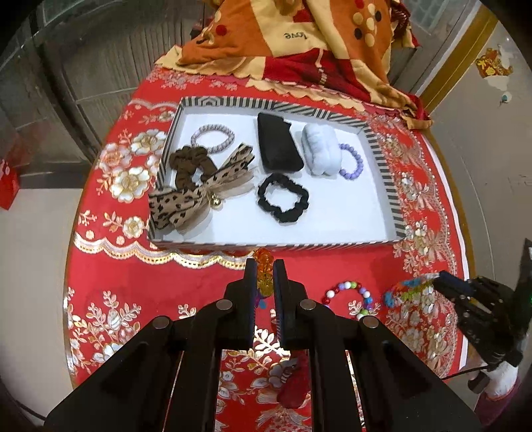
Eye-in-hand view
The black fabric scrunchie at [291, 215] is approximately 62 mm in width.
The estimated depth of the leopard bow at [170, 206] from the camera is 199 mm.
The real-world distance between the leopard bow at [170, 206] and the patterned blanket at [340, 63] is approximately 508 mm.
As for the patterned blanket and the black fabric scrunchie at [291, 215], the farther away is the patterned blanket.
